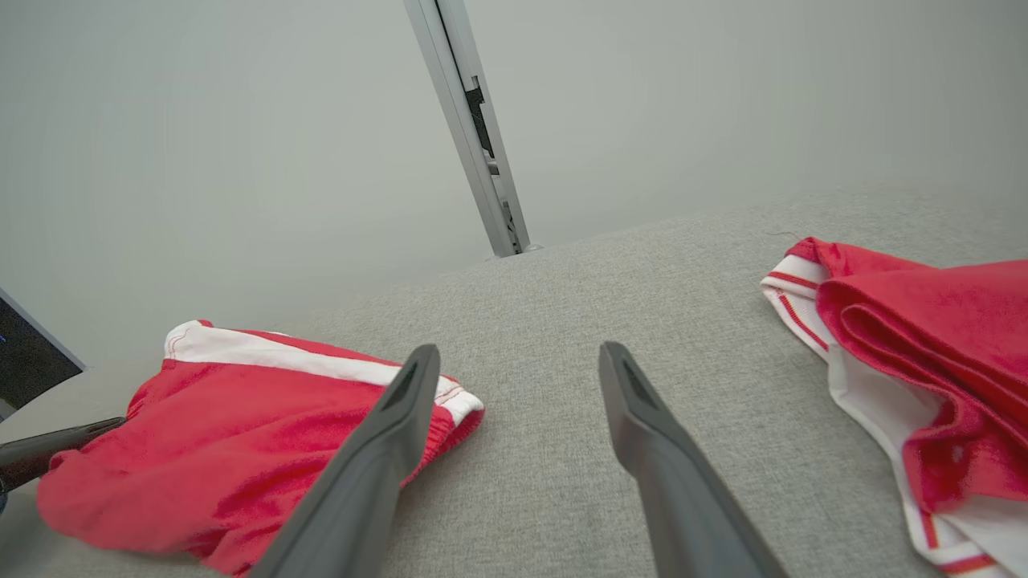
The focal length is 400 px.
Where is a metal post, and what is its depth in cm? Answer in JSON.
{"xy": [473, 137], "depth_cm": 58.9}
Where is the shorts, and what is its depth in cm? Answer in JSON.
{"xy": [226, 433], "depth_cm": 21.1}
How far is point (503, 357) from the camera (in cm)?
24.3
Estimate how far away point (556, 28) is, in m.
0.51
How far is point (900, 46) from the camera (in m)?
0.49
